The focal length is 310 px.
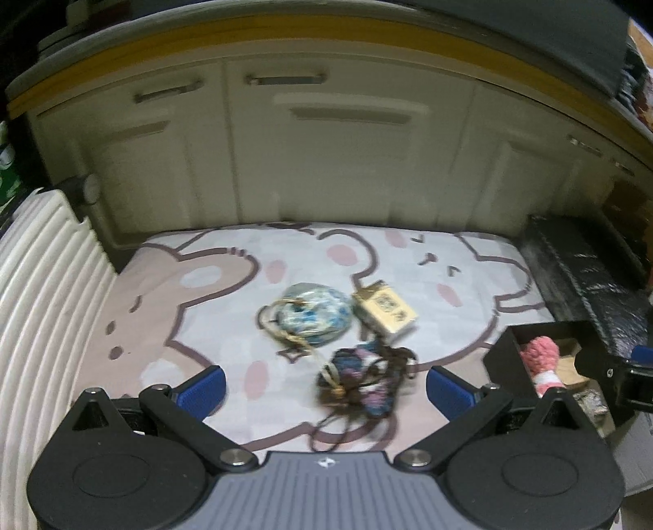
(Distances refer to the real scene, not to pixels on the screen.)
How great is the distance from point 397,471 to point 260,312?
1.168ft

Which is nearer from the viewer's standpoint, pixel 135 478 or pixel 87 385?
pixel 135 478

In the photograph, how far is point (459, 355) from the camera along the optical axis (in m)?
0.361

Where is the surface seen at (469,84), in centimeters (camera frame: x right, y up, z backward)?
(20.9, 27.9, -32.0)

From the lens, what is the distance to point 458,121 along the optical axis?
37.3 cm

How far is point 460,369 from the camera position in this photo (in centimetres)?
34.7

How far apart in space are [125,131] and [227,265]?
0.913 feet

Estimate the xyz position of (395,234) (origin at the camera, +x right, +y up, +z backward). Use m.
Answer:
(0.129, 0.084, -0.517)

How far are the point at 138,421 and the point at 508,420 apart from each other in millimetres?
115

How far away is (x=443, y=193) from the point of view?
1.558 feet

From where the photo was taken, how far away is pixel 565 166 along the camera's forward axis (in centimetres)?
36.3

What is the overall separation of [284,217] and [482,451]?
0.502m

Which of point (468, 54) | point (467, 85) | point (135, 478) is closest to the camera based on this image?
point (135, 478)

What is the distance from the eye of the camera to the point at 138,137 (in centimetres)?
36.1

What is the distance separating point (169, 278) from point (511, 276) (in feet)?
1.917

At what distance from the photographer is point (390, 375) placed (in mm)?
284

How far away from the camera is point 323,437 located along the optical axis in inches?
11.09

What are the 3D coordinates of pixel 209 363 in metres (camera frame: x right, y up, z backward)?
(-0.135, -0.098, -0.334)

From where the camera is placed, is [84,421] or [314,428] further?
[314,428]

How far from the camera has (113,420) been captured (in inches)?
2.41

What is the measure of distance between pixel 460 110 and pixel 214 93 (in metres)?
0.352

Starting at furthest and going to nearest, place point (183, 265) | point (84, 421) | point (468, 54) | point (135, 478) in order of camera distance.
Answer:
point (183, 265) → point (468, 54) → point (84, 421) → point (135, 478)
